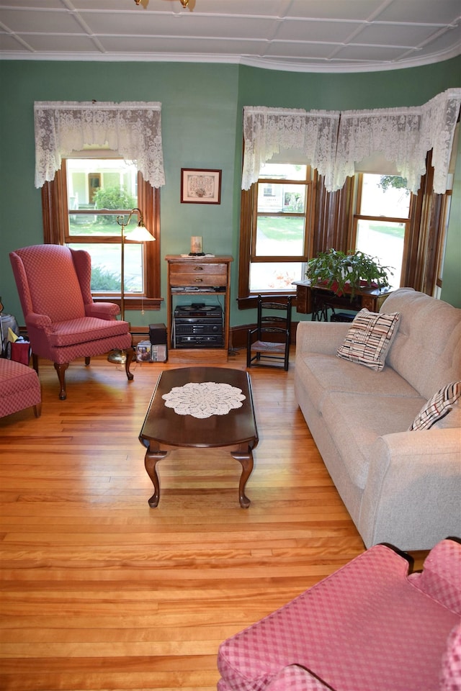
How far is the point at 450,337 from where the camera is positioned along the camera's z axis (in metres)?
3.44

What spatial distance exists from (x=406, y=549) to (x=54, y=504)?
184 centimetres

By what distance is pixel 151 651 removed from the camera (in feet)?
7.23

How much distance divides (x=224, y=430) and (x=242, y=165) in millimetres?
3607

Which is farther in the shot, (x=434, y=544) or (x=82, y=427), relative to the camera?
(x=82, y=427)

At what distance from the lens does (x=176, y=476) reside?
354 centimetres

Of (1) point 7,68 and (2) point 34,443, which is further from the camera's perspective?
(1) point 7,68

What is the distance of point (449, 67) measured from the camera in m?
5.18

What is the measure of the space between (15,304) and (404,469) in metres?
4.80

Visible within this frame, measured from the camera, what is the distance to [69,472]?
3555mm

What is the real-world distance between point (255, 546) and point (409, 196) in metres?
4.21

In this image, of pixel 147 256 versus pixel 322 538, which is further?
pixel 147 256

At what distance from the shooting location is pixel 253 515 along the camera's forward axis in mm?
3135

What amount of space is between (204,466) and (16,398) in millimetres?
1432

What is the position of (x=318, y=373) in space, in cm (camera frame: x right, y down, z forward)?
(59, 19, 394)

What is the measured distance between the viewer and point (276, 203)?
632 centimetres

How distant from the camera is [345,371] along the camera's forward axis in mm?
3955

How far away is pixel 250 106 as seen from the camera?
5.77 m

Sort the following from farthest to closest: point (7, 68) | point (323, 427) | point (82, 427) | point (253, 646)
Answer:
point (7, 68) > point (82, 427) > point (323, 427) > point (253, 646)

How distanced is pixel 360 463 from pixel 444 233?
334 cm

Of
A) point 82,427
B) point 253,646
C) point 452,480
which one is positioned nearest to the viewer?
point 253,646

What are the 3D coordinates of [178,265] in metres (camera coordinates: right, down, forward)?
(-0.49, -0.76, 5.61)

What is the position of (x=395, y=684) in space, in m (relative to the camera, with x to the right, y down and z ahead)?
(0.43, 0.89, 1.54)
